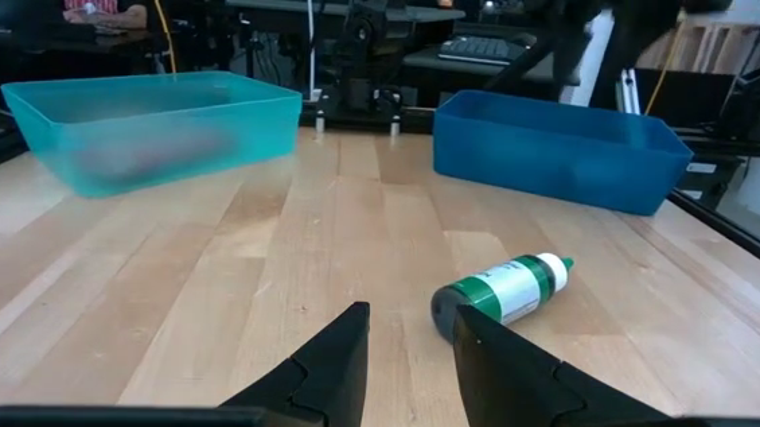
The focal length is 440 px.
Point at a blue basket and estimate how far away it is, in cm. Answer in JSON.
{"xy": [596, 156], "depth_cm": 43.2}
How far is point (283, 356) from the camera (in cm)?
23.8
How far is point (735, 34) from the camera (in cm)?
297.7
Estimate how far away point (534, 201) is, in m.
0.461
